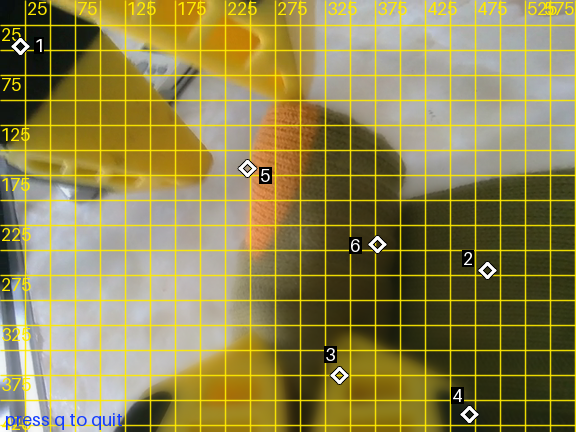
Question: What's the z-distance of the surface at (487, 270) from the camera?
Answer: About 4 in.

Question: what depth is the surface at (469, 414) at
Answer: About 2 in.

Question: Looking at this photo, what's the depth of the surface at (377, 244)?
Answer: About 3 in.

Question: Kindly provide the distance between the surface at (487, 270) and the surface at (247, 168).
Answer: About 5 in.

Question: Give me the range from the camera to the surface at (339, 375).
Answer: About 3 in.

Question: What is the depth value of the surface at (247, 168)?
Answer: About 7 in.

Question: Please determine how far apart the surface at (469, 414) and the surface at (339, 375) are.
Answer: About 1 in.

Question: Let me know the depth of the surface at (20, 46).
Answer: About 4 in.

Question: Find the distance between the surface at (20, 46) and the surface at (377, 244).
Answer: About 5 in.

